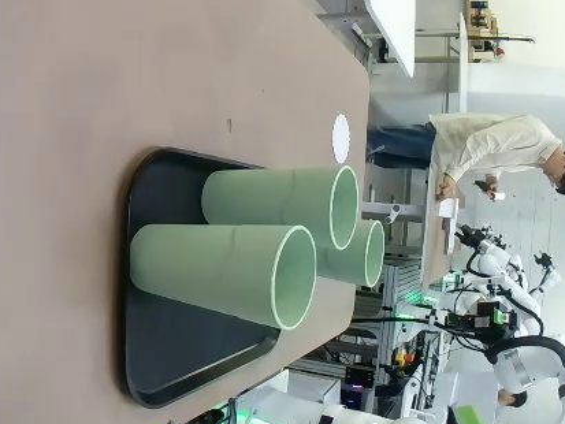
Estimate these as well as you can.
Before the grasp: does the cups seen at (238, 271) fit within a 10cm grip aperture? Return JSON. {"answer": true}
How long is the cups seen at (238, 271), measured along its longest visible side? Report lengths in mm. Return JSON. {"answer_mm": 172}
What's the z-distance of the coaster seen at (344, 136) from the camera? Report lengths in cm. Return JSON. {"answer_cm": 96}
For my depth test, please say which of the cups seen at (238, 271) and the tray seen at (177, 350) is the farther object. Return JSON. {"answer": "tray"}
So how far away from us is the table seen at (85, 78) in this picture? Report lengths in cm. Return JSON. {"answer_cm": 36}
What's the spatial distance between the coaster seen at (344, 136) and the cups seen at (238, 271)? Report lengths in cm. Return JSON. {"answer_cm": 64}
